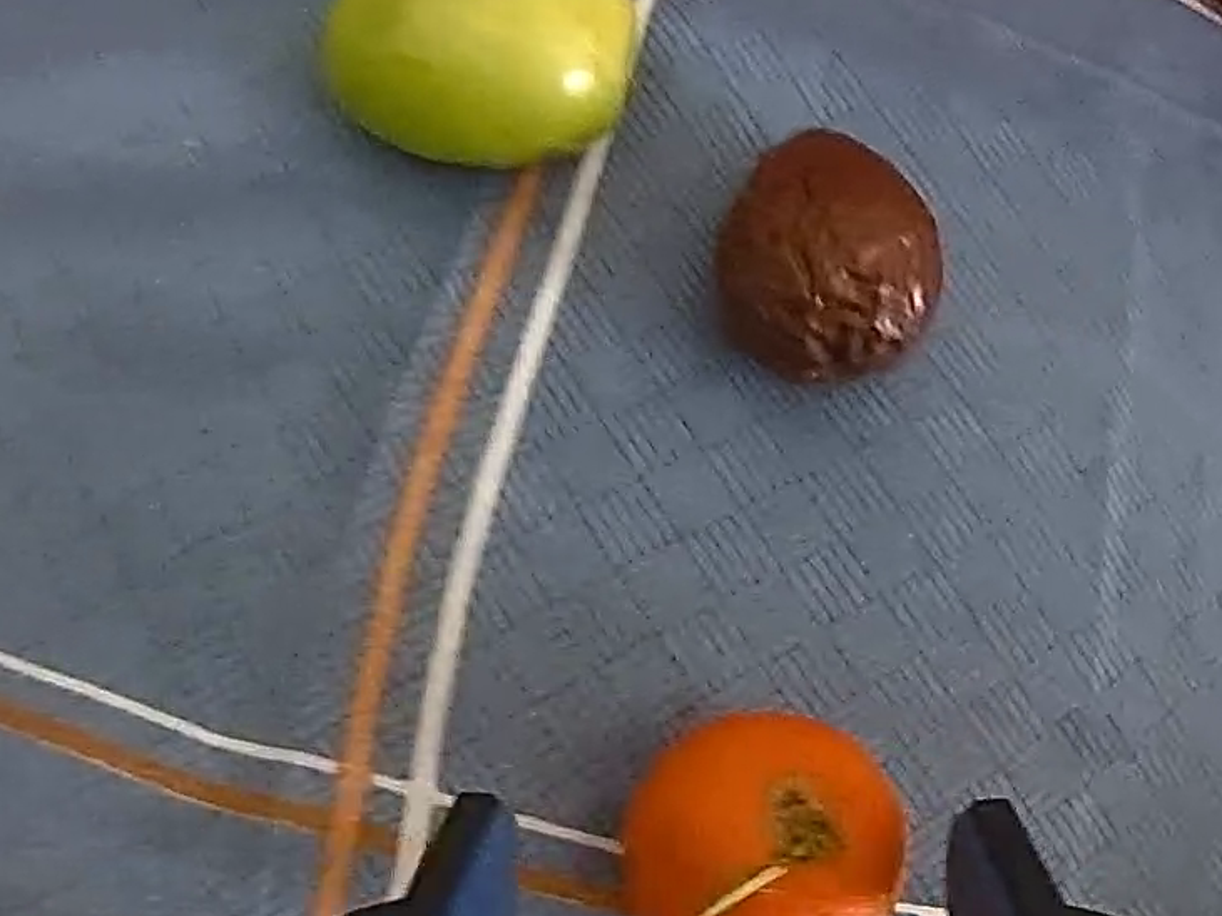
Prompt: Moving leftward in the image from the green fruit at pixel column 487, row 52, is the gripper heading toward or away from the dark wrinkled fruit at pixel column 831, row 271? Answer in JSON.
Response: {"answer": "away from"}

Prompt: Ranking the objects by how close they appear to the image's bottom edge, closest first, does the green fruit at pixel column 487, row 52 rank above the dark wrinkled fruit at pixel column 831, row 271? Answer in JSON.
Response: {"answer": "no"}

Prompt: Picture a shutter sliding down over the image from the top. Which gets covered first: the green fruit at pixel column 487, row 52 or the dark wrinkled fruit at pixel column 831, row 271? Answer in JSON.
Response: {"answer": "the green fruit"}

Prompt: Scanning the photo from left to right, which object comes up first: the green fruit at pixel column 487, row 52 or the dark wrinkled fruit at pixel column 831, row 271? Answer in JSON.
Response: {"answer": "the green fruit"}

